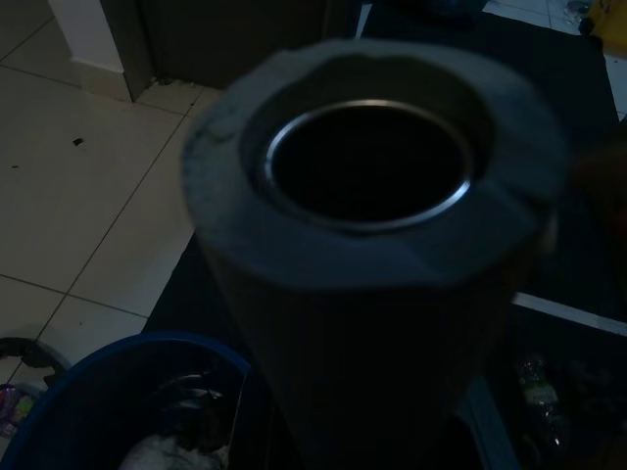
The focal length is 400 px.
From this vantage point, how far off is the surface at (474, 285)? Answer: Roughly 1.6 in.
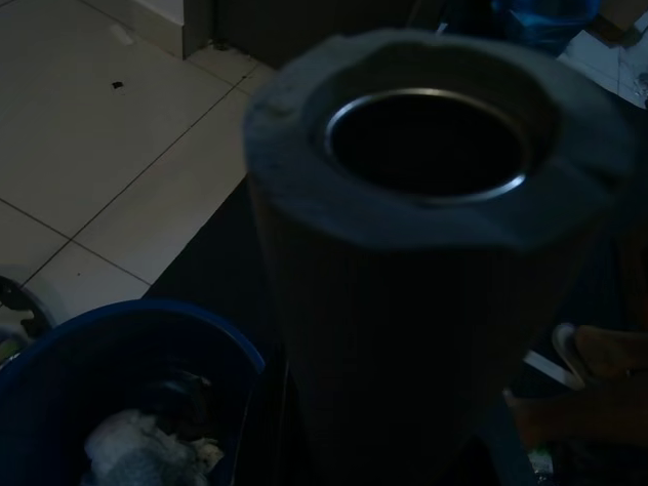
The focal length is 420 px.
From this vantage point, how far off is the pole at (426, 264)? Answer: Roughly 1.6 in.
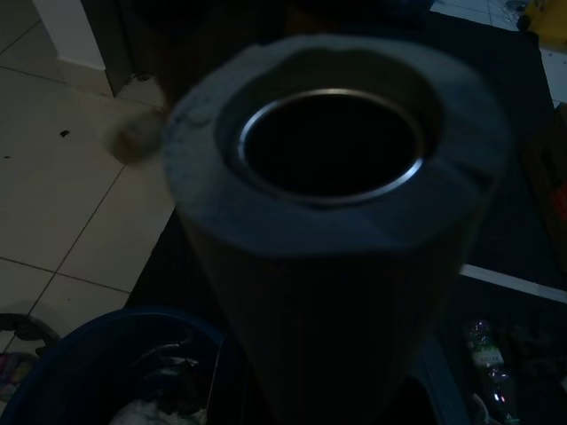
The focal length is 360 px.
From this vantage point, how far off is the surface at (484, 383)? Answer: Roughly 29.7 in.
